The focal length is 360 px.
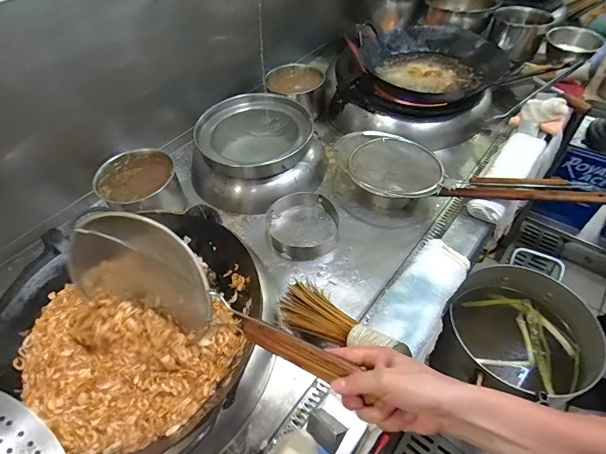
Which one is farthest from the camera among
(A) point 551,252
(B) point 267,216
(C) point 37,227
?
(A) point 551,252

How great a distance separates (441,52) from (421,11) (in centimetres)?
31.3

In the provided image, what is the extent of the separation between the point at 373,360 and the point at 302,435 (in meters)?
0.212

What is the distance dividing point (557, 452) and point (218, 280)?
21.72 inches

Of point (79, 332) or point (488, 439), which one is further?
point (79, 332)

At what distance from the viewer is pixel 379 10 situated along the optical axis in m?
1.433

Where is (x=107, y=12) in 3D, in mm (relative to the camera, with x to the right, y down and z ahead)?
(-551, -604, 1005)

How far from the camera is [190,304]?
0.545 metres

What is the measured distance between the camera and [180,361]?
548mm

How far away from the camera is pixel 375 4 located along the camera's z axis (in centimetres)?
141.6

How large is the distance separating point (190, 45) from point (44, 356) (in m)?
0.970

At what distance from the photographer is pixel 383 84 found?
3.510 feet

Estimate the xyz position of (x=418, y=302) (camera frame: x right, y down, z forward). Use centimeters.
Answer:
(20.6, 13.5, 63.8)

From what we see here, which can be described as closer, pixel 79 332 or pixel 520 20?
pixel 79 332

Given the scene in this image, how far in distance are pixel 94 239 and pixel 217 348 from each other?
25.6cm

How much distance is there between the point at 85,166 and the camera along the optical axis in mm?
1071

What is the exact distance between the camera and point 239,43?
1153 millimetres

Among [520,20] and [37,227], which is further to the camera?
[520,20]

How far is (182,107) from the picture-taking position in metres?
1.262

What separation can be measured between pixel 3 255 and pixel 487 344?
52.93 inches

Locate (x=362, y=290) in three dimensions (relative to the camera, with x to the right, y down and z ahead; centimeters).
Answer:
(13.2, 14.2, 80.2)

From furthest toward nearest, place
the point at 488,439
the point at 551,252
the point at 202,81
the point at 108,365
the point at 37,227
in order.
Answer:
1. the point at 551,252
2. the point at 202,81
3. the point at 37,227
4. the point at 108,365
5. the point at 488,439

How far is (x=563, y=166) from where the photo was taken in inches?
53.66
